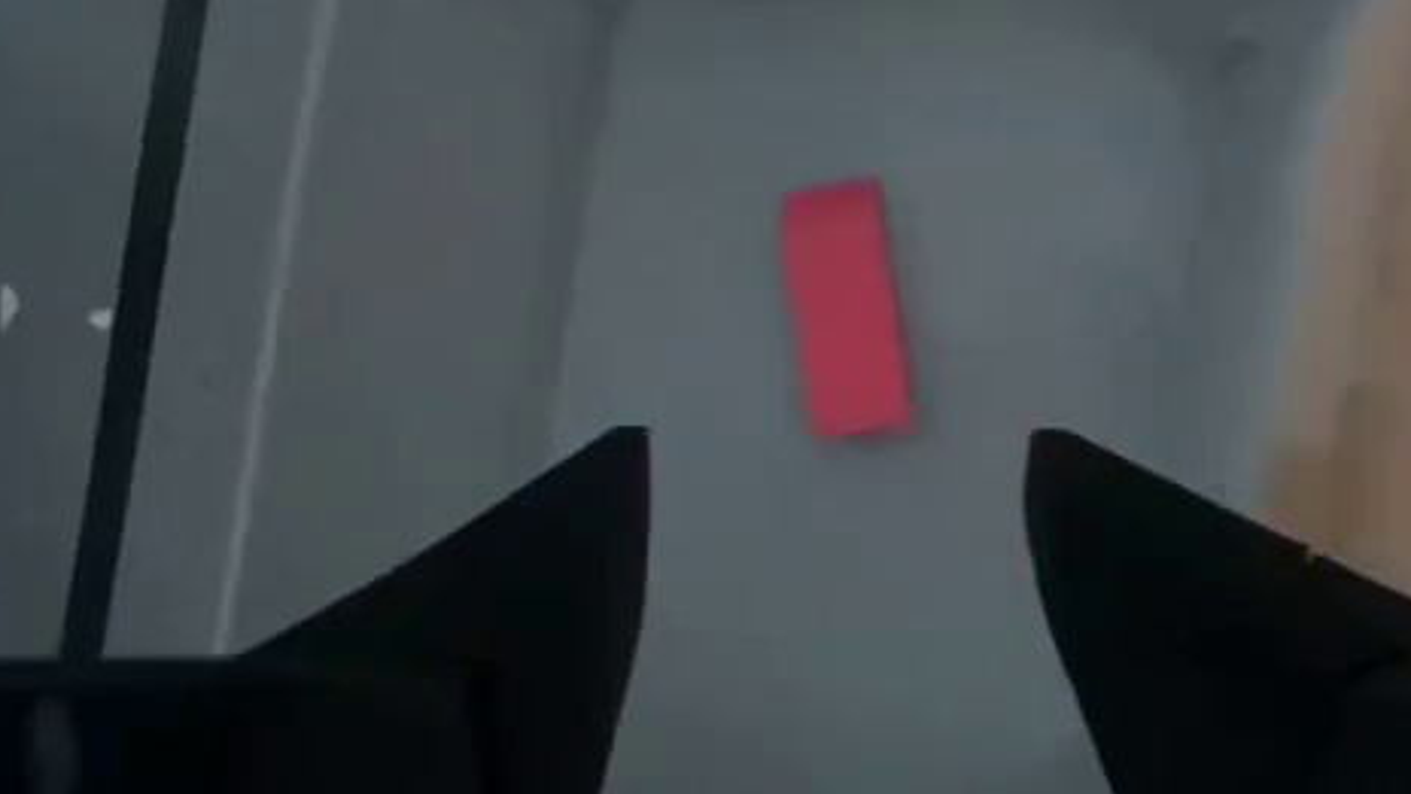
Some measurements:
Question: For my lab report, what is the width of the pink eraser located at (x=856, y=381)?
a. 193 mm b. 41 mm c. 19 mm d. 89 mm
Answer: c. 19 mm

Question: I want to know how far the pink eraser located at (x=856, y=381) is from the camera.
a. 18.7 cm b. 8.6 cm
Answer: a. 18.7 cm

